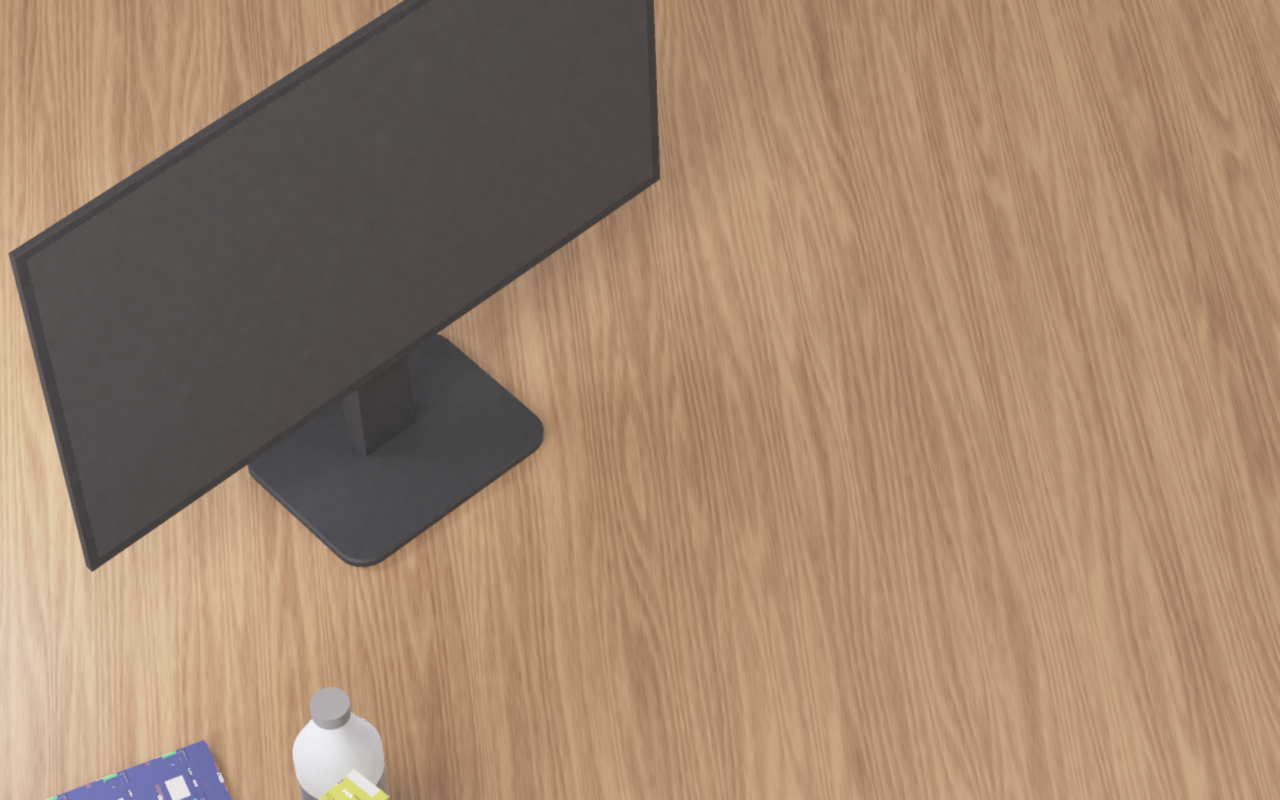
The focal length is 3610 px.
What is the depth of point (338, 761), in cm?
272.3
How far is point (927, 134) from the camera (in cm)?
333.7
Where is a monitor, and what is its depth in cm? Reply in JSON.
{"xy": [336, 272], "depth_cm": 289.4}
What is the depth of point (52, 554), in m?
3.060
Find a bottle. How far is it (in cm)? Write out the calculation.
Position in the image: (336, 746)
Endpoints: (293, 751), (380, 738)
Size in the image = √((380 - 293)² + (751 - 738)²) = 88 px
True size ≈ 6.7 cm
Depth = focal length × true size / size in the image = 3610 × 6.7 / 88 = 274.9 cm
